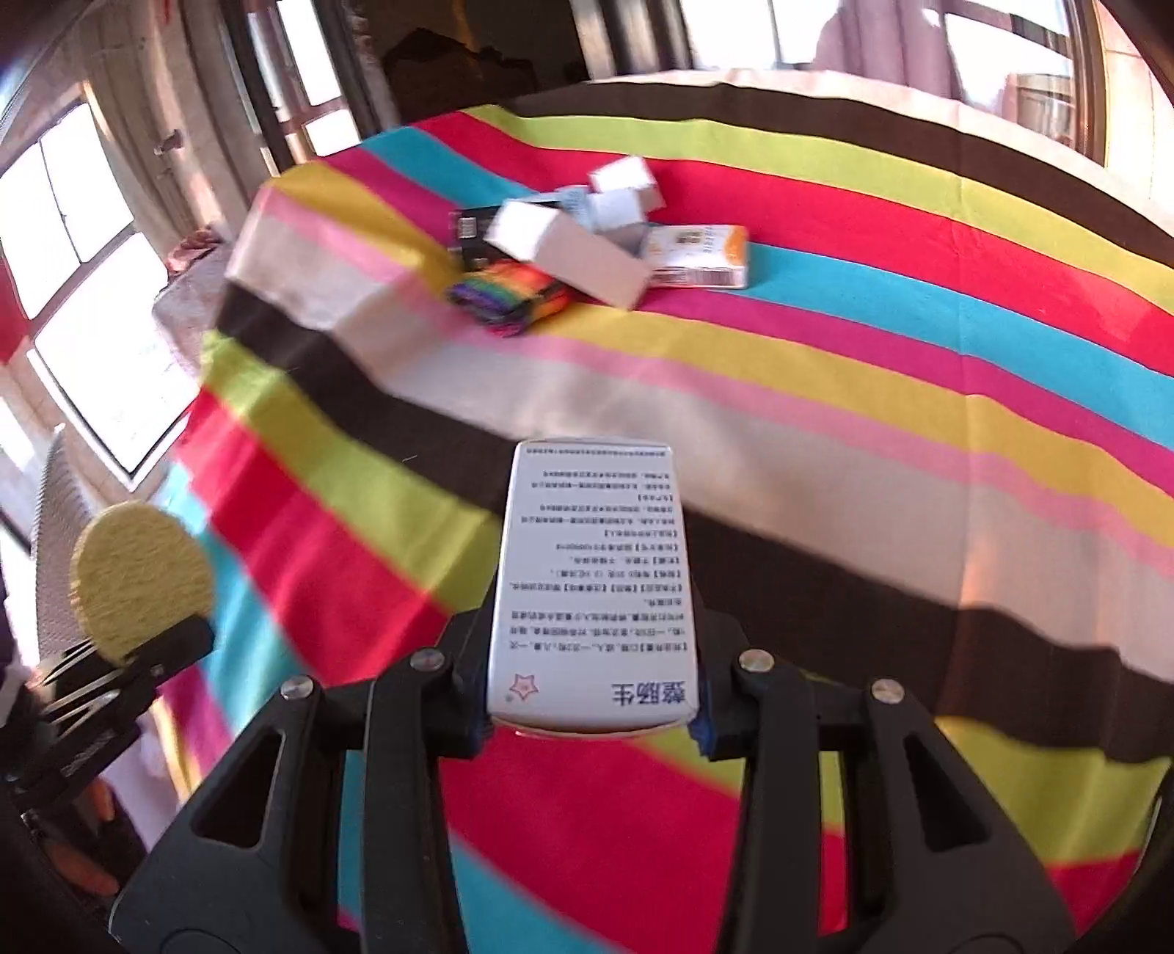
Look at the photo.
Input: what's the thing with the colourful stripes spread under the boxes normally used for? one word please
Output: covering
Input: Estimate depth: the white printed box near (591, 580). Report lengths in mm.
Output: 86 mm from the camera.
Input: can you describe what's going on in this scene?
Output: a black gripper is holding a white printed box above a surface covered with a colourful striped cloth. further back there's a small pile of boxes and a rainbow-coloured item. bright windows can be seen around the room.
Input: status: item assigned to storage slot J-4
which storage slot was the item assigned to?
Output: it was assigned to slot J-4.
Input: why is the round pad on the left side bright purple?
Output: it's not purple, it's yellow.
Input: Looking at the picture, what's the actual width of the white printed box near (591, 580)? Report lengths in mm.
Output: My estimate is 39 mm.
